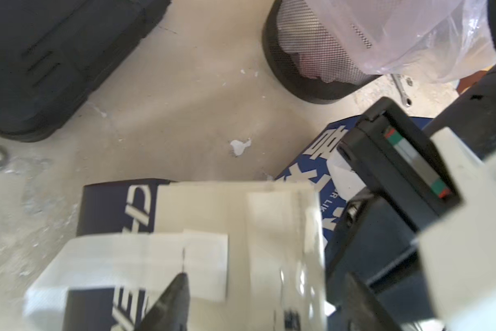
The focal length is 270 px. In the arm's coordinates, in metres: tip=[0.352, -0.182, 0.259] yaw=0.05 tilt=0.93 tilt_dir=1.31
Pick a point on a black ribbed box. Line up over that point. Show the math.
Black ribbed box: at (21, 19)
Where the gripper would land: (183, 269)
Offset right in the picture ≈ -0.175 m
Offset up in the picture ≈ 0.197 m
Picture right, in the arm's axes = (cos(yaw), sin(yaw)) = (cos(0.05), sin(0.05)) = (0.999, 0.050)
Picture up, in the arm's axes = (-sin(yaw), cos(yaw)) = (-0.050, 0.999)
Move = offset right * picture right + offset up * picture up = -0.175 * (0.999, 0.050) + 0.197 * (-0.050, 0.999) = (-0.185, 0.188) m
Goal = tip + move = (0.352, -0.182) + (-0.185, 0.188) = (0.167, 0.006) m
Distance to move = sqrt((-0.185)^2 + 0.188^2) = 0.264 m
Lined up to begin with (within 0.02 m)? 0.264 >= 0.02, so no
